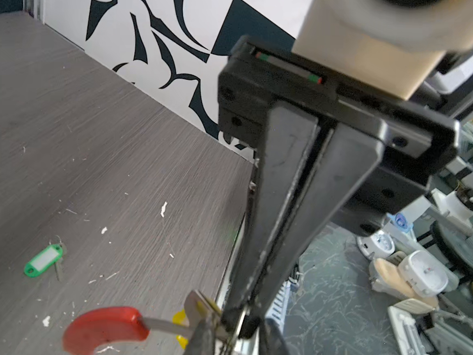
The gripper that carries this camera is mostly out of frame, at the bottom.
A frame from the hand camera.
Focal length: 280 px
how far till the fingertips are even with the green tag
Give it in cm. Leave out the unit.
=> 22.1
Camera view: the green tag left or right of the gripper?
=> left
